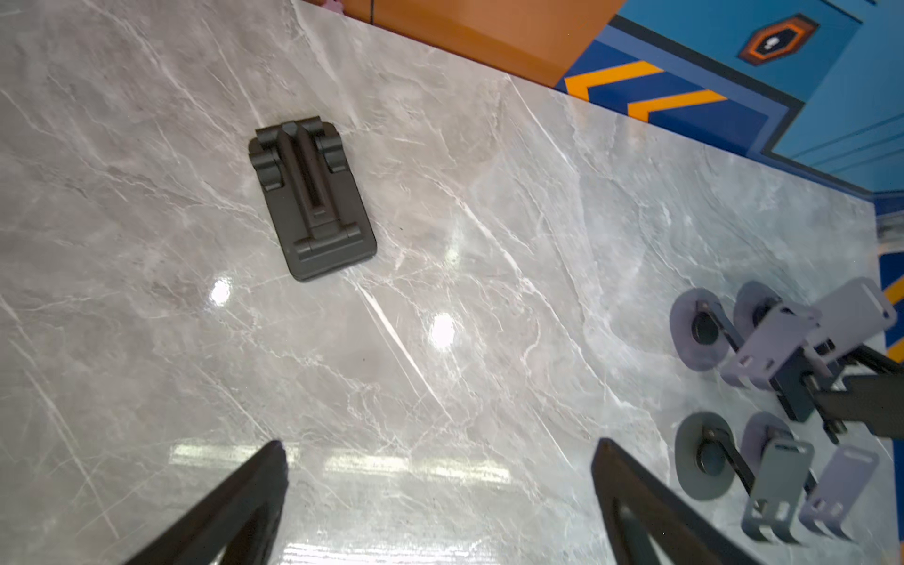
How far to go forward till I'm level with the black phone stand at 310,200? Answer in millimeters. 170
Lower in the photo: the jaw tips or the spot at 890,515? the spot at 890,515
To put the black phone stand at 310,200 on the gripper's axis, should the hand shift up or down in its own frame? up
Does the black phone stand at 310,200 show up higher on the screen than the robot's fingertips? yes
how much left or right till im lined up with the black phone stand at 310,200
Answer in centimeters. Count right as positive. -9.7
